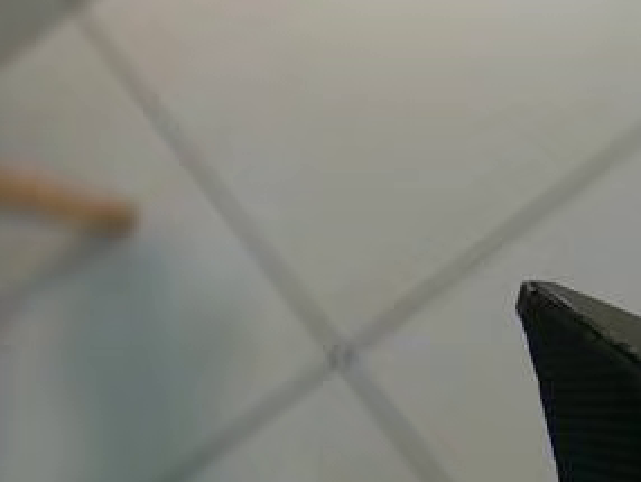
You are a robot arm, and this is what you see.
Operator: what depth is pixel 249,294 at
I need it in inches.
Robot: About 27.1in
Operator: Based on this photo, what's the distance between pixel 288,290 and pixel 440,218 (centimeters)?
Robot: About 12.3cm
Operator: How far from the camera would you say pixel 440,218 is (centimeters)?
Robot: About 68.2cm
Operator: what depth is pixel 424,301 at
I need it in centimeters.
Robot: About 65.6cm
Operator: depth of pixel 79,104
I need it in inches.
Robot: About 30.6in
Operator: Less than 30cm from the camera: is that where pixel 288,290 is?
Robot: No
